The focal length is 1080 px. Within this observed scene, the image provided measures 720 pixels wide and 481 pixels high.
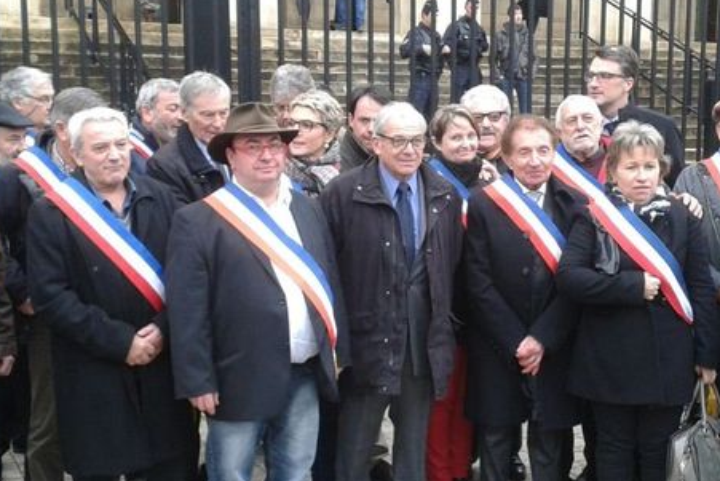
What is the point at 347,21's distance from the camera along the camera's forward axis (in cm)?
585

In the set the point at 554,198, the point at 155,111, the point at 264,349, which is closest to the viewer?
the point at 264,349

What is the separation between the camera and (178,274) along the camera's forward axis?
12.8 ft

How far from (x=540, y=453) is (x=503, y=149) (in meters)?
1.32

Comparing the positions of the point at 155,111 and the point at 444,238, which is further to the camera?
the point at 155,111

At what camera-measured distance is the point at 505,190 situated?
4536mm

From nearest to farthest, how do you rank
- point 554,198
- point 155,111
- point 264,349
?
point 264,349, point 554,198, point 155,111

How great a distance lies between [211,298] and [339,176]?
0.87 meters

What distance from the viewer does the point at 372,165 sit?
14.7 ft

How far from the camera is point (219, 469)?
4.03 metres

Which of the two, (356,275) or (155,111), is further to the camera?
(155,111)

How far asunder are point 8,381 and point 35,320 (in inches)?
19.4

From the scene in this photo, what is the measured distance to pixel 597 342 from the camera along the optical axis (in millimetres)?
4316

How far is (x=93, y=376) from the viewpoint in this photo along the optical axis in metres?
4.04

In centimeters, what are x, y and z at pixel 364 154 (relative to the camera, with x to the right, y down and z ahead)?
(2, -41, 512)

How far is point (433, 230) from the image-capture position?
14.6ft

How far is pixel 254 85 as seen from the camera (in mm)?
5786

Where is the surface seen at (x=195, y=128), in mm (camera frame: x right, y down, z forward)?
(-718, -488, 4748)

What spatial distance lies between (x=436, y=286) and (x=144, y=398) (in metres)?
1.24

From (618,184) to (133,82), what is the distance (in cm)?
545

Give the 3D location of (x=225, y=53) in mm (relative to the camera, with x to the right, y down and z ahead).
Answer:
(-701, -977, 5684)

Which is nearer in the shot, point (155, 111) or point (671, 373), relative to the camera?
point (671, 373)

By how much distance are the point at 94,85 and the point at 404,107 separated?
6.52m
